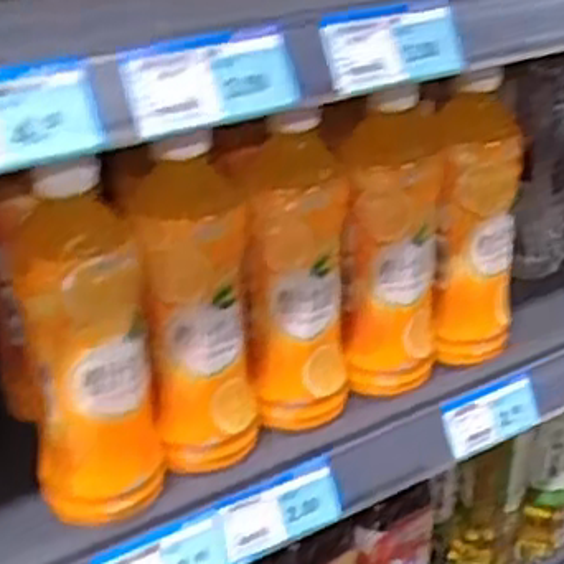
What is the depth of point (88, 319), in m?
0.51
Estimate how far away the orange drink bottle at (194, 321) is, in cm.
57.5
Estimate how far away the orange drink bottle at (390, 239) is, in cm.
65.0
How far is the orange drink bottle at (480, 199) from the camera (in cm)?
68.5
